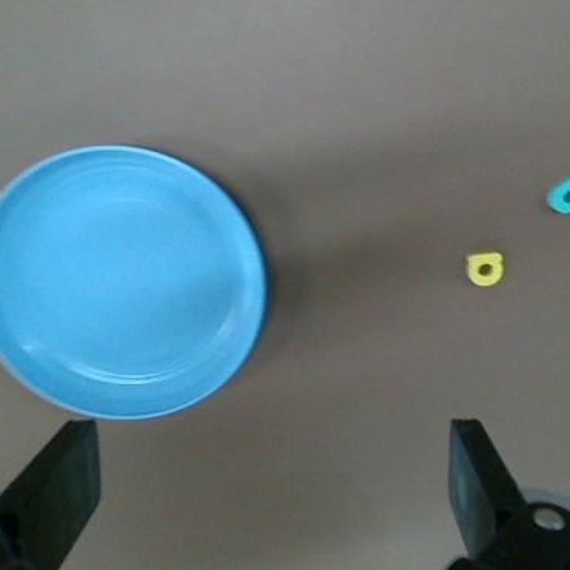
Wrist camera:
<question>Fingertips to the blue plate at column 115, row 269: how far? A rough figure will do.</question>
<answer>The fingertips are 29 centimeters from the blue plate at column 115, row 269.</answer>
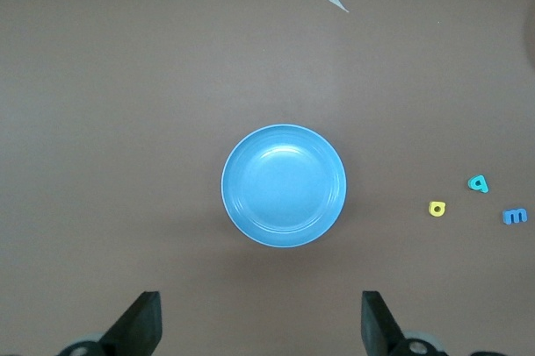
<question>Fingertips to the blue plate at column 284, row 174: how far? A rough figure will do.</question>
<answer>The fingertips are 40 centimeters from the blue plate at column 284, row 174.</answer>
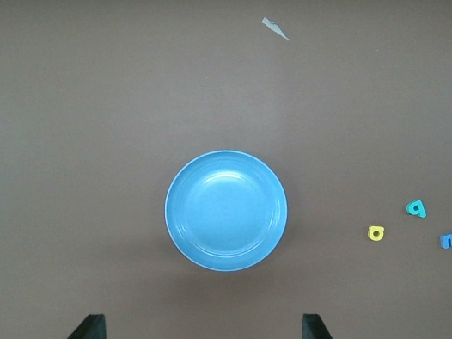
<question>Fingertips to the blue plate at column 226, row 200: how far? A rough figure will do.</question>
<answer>The fingertips are 40 centimeters from the blue plate at column 226, row 200.</answer>
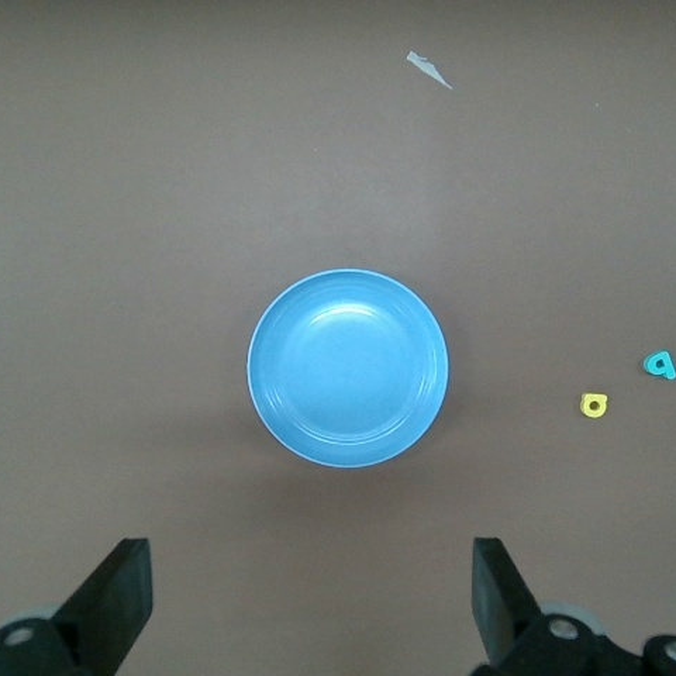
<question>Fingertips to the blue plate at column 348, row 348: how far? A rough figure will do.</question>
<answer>The fingertips are 39 centimeters from the blue plate at column 348, row 348.</answer>
